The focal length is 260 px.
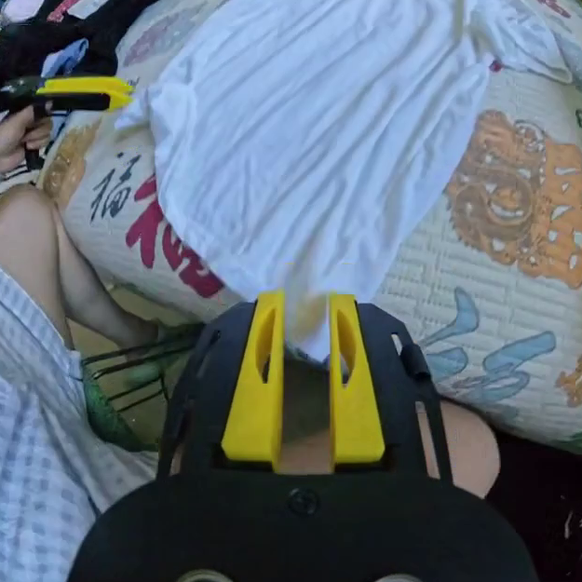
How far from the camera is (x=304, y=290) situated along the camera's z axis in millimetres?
233

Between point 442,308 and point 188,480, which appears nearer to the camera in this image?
point 188,480

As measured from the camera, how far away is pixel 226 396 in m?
0.073

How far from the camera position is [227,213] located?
10.17 inches

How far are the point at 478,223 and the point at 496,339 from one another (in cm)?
10.4

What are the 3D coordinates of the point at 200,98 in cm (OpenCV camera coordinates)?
(-11.8, -24.8, 27.7)

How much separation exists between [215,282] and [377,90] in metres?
0.274

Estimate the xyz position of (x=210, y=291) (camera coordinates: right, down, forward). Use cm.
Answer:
(-8.7, -0.1, 28.0)

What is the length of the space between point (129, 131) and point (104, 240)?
17.9 centimetres

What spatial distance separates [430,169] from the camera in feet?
0.690

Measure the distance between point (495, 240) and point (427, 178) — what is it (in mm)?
84

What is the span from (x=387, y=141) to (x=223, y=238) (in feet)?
0.619

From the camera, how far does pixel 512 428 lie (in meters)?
0.200

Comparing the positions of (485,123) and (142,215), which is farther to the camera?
(142,215)

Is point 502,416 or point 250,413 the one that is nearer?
point 250,413

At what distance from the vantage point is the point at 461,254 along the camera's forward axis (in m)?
0.198

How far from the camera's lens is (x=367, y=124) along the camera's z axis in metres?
0.227

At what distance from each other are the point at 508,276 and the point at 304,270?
188 mm

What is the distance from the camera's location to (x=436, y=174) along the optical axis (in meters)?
0.209

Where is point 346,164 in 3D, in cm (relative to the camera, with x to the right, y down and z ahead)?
(5.2, -12.0, 23.0)

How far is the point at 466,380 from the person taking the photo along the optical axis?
7.75 inches

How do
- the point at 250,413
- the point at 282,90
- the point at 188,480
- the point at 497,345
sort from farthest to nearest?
the point at 282,90, the point at 497,345, the point at 250,413, the point at 188,480

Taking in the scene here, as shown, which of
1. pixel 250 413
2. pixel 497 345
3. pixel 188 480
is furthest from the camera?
pixel 497 345
